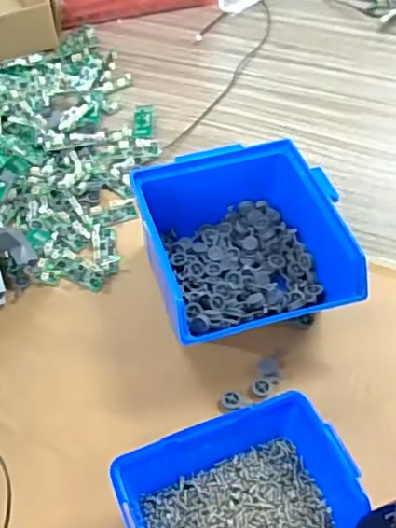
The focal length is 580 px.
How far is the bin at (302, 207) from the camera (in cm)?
39.0
